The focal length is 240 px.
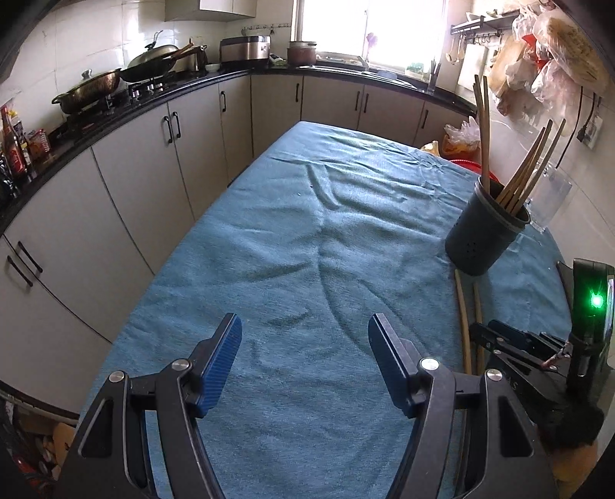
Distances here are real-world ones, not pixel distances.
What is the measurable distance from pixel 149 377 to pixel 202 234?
198mm

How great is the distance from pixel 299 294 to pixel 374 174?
262 millimetres

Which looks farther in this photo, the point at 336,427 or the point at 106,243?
the point at 106,243

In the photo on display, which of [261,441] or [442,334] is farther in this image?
[442,334]

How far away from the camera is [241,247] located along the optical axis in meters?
0.239

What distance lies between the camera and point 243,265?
0.225m

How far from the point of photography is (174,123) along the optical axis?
0.775 meters

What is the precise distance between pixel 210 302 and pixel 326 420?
137 mm

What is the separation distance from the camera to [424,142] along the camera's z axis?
4.000 ft

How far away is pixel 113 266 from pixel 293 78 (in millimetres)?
1379

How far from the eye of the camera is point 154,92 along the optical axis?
711 millimetres

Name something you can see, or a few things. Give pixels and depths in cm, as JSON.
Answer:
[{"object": "stove counter", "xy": [134, 114], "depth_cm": 55.9}, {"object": "loose sticks", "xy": [463, 307], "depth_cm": 20.9}]

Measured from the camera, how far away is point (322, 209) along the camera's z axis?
0.962ft

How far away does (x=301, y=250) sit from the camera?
24.5cm

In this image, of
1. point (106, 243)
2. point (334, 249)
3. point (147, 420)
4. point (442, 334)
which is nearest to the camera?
point (147, 420)

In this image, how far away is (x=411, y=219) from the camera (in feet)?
0.981

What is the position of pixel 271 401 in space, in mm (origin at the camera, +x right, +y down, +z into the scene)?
(-25, 106, 147)

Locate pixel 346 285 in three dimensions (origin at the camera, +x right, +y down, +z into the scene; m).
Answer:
(0.039, 0.028, 0.221)
